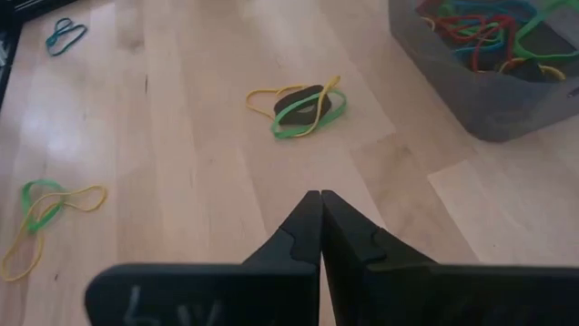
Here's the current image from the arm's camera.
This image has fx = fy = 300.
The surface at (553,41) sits 27.0 cm from the camera.
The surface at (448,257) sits 21.3 cm from the camera.
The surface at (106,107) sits 37.2 cm from the camera.
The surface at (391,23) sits 31.5 cm from the camera.
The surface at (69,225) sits 30.0 cm from the camera.
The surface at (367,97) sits 29.2 cm from the camera.
